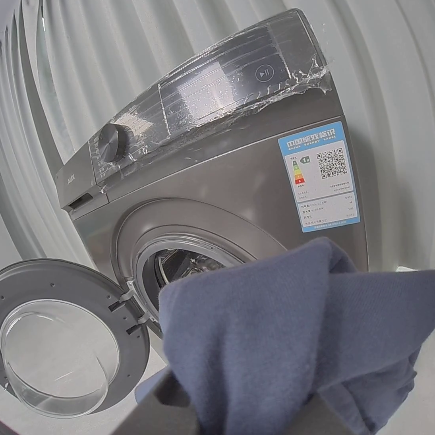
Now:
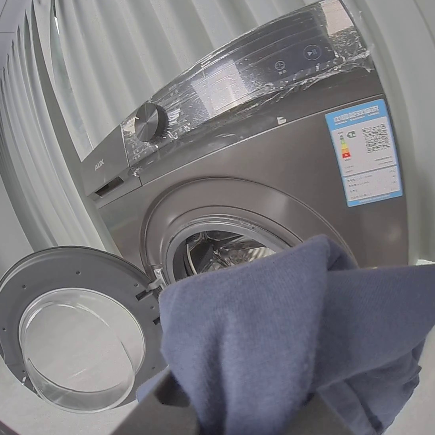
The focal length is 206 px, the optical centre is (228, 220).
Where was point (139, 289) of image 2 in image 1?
[112, 300]
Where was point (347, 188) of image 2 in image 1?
[301, 213]
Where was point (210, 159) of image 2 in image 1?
[169, 181]
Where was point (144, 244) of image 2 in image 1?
[115, 257]
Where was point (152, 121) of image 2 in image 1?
[113, 142]
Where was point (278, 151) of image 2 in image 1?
[231, 176]
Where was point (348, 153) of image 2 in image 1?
[302, 179]
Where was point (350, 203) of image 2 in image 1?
[304, 228]
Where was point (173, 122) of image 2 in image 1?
[133, 143]
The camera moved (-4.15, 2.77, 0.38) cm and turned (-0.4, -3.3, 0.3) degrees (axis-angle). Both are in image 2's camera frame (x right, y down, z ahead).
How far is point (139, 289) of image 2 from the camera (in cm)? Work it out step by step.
Match in image 1: (112, 300)
Lens distortion: too large to triangulate
Estimated depth ≈ 42.5 cm
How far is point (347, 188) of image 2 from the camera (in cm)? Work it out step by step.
Match in image 1: (301, 213)
Lens distortion: too large to triangulate
Estimated depth ≈ 21.8 cm
